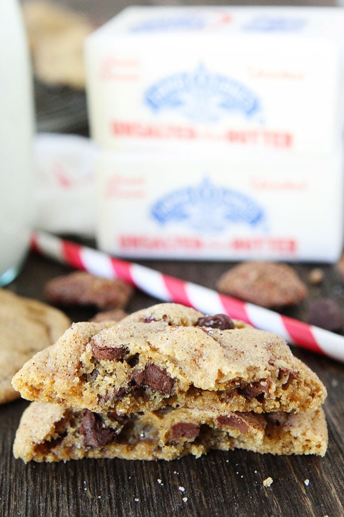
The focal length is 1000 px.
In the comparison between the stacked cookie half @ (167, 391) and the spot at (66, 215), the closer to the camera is the stacked cookie half @ (167, 391).
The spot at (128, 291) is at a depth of 32.3 centimetres.
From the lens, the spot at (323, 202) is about 32.9 centimetres away.
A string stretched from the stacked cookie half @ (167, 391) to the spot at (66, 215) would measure 13.0 centimetres.
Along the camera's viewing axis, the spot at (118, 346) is 24.7 centimetres out.
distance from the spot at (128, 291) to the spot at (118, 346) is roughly 7.6 centimetres
